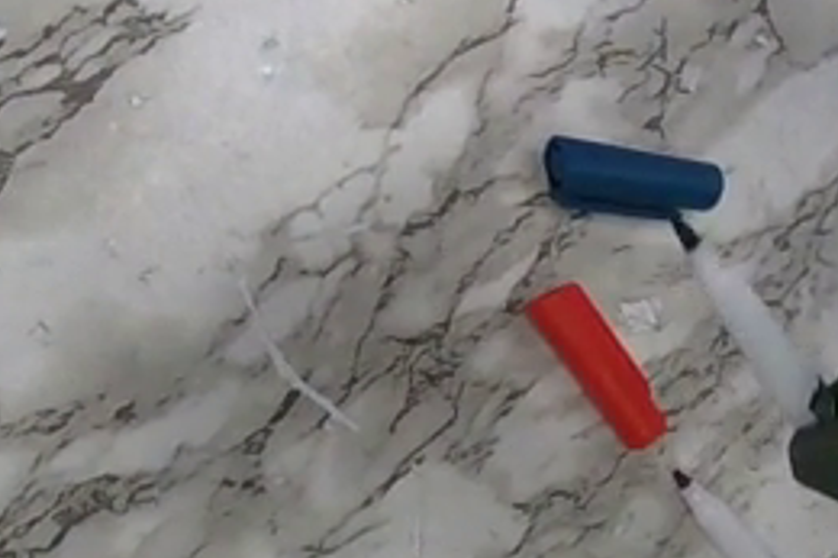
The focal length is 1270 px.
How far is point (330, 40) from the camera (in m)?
0.256
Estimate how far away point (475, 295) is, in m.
0.272
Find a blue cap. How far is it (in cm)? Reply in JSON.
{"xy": [594, 175], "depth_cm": 27.0}
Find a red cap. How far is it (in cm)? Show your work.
Location: (565, 317)
Opposite edges: (549, 293), (659, 440)
Size in pixels = √((659 - 549)² + (440 - 293)²) = 184 px
True size ≈ 4.1 cm
Distance = focal length · true size / size in pixels = 1270 · 4.1 / 184 = 28.3 cm
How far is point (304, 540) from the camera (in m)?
0.260
